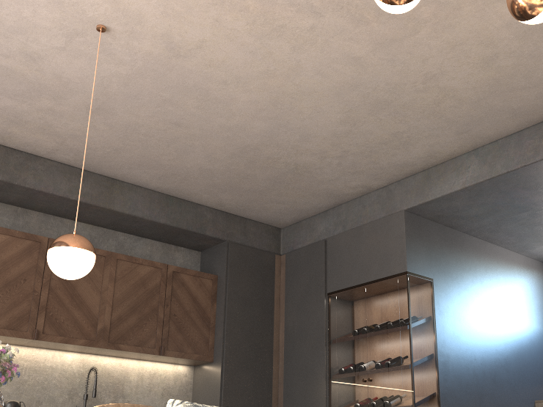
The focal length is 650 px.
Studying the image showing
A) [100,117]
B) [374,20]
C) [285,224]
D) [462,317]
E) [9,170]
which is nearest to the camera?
[374,20]

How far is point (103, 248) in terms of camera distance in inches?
244

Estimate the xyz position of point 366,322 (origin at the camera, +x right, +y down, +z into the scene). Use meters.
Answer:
(0.91, 1.14, 6.13)

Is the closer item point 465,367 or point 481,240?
point 465,367

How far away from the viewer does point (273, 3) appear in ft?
12.1

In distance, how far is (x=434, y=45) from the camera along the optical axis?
3.99 metres

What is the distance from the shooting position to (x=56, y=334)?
17.5 ft

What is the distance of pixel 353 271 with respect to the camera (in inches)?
235

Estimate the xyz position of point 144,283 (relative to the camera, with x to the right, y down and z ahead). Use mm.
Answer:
(-1163, 735, 5960)

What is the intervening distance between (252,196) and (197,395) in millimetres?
2009

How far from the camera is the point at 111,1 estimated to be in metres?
3.74

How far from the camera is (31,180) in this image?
5451 mm

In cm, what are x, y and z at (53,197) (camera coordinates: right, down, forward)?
(-184, -4, 560)

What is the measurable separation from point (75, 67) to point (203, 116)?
3.14 feet

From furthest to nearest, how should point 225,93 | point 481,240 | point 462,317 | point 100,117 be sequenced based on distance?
point 481,240, point 462,317, point 100,117, point 225,93

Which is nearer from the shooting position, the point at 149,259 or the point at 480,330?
the point at 480,330

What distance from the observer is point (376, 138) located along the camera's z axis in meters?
5.10

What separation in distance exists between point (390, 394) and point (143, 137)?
2.89 meters

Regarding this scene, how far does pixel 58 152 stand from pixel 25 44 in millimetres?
1492

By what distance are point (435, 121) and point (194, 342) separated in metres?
3.02

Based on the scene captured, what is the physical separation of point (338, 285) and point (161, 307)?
167 centimetres

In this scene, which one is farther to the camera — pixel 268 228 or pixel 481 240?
pixel 268 228

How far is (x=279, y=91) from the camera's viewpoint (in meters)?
4.52
